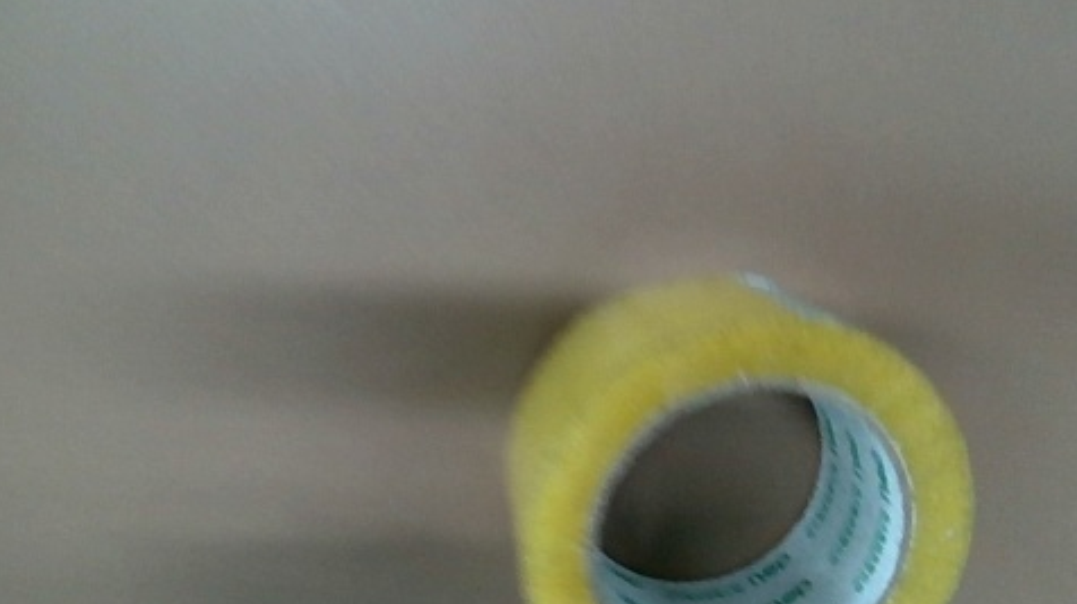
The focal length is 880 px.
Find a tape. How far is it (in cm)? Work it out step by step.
Position in the image: (856, 582)
Endpoints: (517, 533), (969, 471)
Apparent span = √((969 − 517)² + (533 − 471)²) = 456 px
Real span ≈ 10.3 cm
Distance from the camera = focal length × real span / apparent span = 880 × 10.3 / 456 = 19.9 cm
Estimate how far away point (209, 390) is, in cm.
22.4
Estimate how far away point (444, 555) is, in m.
0.240
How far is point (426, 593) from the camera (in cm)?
24.2
